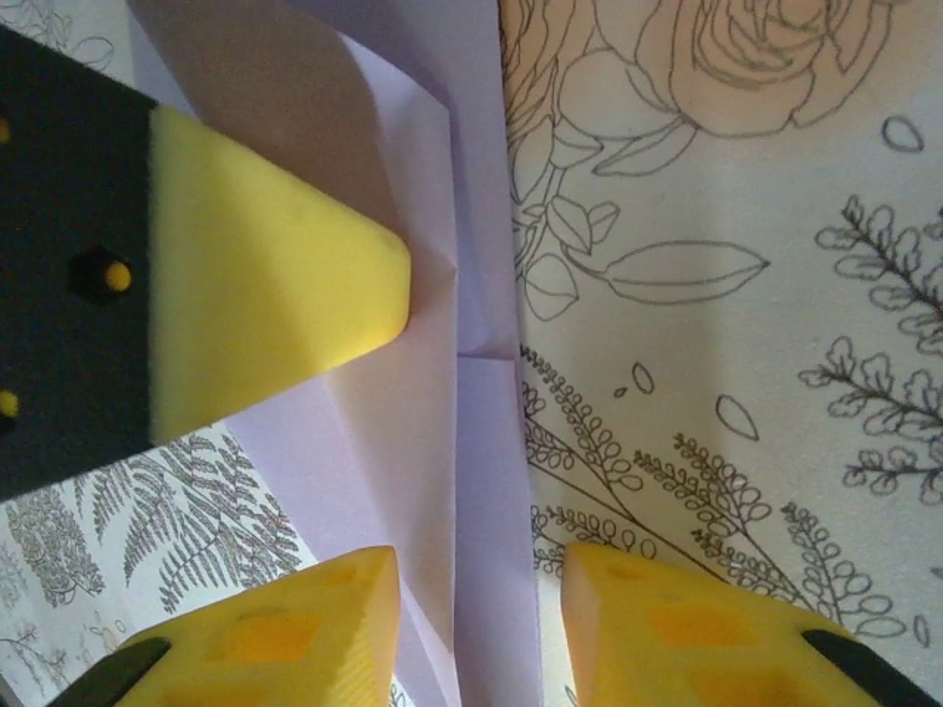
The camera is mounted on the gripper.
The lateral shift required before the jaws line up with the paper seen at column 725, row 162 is 3 centimeters to the right.
